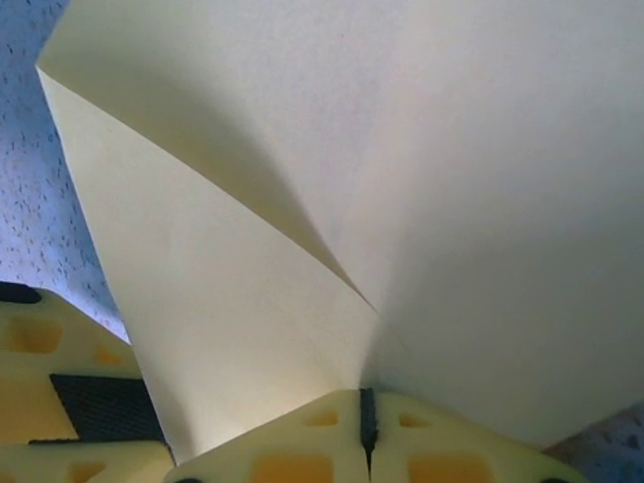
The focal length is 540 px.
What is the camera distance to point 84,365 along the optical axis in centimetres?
10.7

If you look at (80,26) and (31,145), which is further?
(31,145)

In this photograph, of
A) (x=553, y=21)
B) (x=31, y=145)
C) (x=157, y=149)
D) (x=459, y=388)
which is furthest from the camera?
(x=31, y=145)

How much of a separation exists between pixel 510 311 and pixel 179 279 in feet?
0.260

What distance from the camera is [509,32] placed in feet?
0.203

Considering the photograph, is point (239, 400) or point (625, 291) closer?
point (625, 291)

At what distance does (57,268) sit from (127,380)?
0.092m

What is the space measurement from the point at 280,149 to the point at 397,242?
2.7 cm

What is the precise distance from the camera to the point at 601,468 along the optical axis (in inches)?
2.73

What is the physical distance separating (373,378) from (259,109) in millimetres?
50

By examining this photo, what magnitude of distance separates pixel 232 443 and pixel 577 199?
0.178 ft

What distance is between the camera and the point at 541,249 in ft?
0.217

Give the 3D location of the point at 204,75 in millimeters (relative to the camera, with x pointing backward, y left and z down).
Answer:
(-104, 22, -32)

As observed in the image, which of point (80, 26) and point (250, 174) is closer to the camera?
point (250, 174)

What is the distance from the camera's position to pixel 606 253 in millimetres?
61

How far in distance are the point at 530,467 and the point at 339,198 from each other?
0.046 m

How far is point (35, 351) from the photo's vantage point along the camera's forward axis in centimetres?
11.6

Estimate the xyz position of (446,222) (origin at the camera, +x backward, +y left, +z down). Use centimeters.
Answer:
(-7.5, -1.7, -0.3)

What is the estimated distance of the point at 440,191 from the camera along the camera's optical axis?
0.242ft

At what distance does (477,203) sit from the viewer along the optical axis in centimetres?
7.0

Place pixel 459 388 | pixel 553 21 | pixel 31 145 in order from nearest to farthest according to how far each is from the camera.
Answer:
pixel 553 21
pixel 459 388
pixel 31 145

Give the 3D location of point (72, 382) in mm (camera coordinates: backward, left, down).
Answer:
(-104, 46, 26)

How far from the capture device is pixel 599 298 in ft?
0.207
